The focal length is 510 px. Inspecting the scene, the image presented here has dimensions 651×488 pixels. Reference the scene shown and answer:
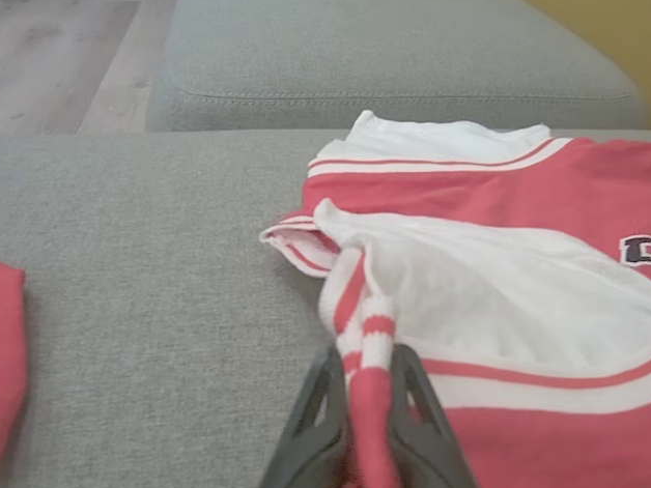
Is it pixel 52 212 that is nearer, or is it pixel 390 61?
pixel 52 212

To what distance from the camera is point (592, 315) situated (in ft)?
0.526

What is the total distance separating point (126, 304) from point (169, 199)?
8.1 cm

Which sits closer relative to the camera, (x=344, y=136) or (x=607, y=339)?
(x=607, y=339)

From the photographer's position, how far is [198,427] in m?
0.155

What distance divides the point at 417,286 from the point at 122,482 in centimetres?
10.5

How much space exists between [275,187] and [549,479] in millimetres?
204

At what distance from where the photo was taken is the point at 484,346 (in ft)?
0.481

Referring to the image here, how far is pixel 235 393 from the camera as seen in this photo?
0.166m

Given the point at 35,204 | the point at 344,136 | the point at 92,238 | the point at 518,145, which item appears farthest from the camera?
the point at 344,136

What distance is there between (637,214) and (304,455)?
237 millimetres

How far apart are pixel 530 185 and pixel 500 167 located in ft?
0.074

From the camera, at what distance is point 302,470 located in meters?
0.070

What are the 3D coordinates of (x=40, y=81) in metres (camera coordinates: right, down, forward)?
(-0.736, -0.418, 1.425)

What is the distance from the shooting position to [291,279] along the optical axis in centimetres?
21.2

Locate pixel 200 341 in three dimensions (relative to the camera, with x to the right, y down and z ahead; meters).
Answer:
(-0.045, 0.035, 0.184)

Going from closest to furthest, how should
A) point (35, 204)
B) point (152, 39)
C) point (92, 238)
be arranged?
point (92, 238) → point (35, 204) → point (152, 39)

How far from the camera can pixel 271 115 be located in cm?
50.6

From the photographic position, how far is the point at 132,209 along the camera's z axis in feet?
0.848

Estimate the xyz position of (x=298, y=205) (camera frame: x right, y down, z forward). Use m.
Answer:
(-0.013, -0.019, 0.261)

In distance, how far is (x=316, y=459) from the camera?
71mm

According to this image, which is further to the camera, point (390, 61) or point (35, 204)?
point (390, 61)

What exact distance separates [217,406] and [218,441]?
0.013 meters
